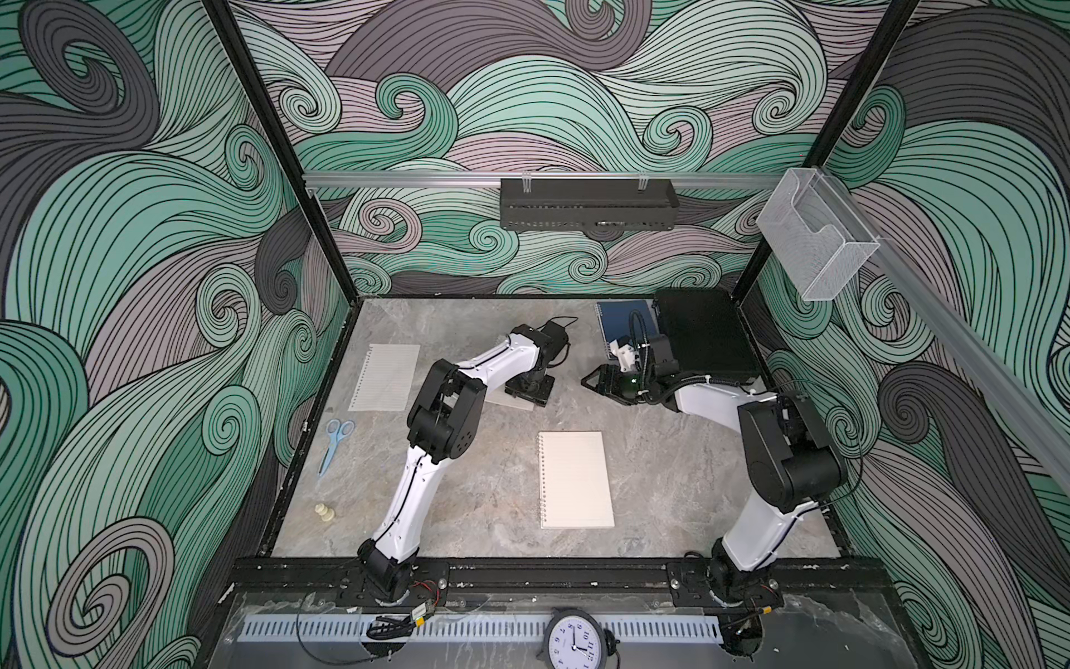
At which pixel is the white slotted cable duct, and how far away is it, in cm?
(252, 628), 71.0 cm
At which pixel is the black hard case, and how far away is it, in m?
(740, 357), 0.568 m
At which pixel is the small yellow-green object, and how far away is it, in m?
(326, 514), 0.806 m
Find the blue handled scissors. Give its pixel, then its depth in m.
(337, 430), 0.944 m
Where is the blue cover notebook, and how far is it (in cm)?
(623, 318), 117.9 cm
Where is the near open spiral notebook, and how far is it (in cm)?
(574, 492), 85.1 cm
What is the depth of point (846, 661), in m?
0.684
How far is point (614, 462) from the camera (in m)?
0.902
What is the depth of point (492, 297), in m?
1.268
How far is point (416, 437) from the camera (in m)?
0.614
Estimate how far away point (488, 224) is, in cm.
109.6
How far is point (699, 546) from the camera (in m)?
0.794
